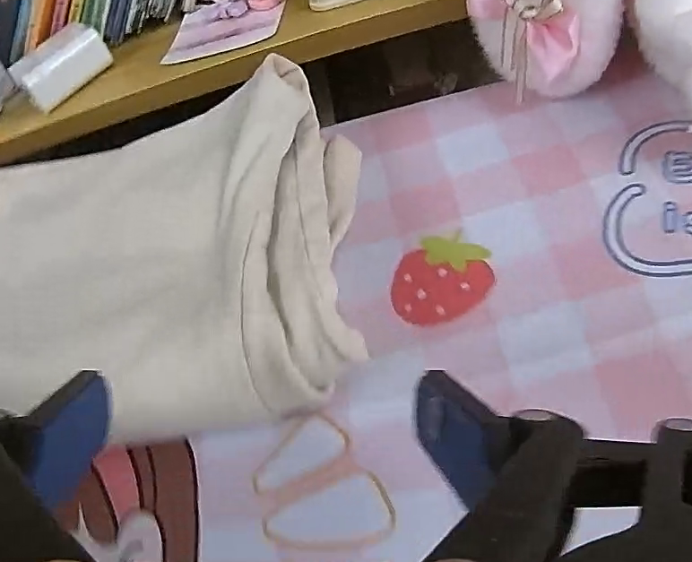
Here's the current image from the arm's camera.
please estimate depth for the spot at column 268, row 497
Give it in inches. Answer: Roughly 7.8 in.
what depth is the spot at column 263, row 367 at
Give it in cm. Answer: Roughly 19.3 cm.
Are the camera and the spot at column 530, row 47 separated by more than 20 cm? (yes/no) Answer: Yes.
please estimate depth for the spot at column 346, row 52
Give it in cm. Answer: Roughly 33.1 cm.
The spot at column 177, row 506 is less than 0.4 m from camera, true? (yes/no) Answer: Yes.
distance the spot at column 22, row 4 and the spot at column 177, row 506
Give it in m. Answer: Roughly 0.309 m.
